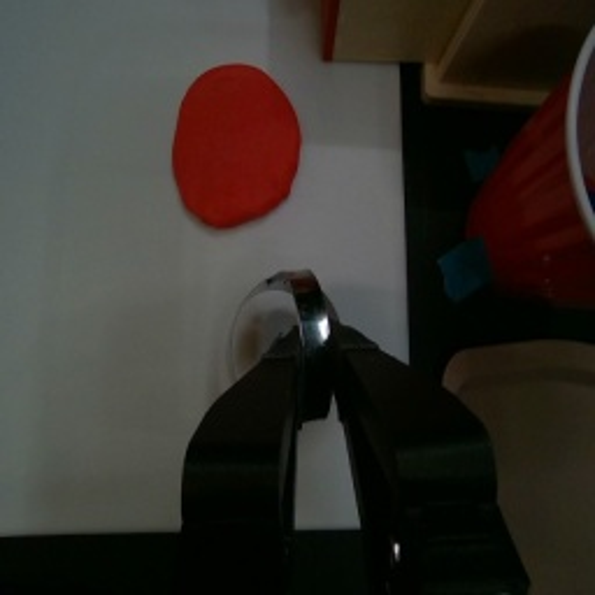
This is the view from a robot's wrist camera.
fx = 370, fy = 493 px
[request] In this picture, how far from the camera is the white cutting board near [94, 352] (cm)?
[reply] Around 21.9 centimetres
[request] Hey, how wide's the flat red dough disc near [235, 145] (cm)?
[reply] Around 8.0 centimetres
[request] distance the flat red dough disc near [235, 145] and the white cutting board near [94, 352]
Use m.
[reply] Around 0.128 metres
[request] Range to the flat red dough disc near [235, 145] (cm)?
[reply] Around 22.6 centimetres
